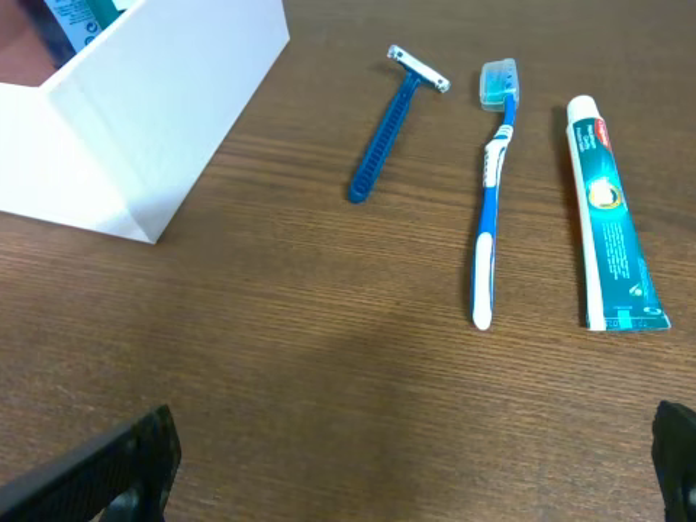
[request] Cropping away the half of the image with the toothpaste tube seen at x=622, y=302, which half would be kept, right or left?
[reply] left
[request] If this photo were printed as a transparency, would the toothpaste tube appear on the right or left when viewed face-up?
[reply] right
